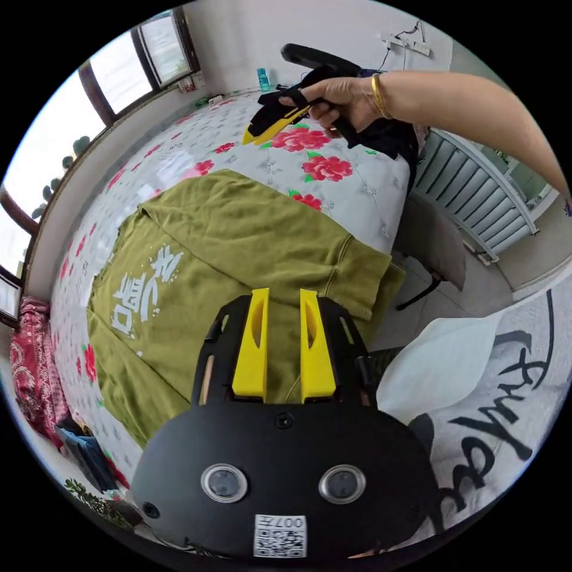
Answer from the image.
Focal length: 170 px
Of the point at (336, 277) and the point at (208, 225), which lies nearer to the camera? The point at (336, 277).
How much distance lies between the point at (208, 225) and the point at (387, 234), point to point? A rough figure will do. About 348 mm.
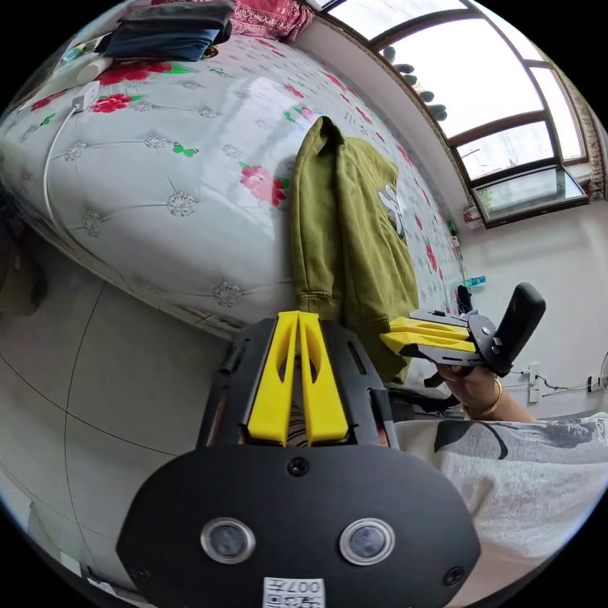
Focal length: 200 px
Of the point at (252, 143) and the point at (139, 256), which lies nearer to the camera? The point at (139, 256).
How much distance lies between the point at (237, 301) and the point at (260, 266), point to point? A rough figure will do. About 52 mm.
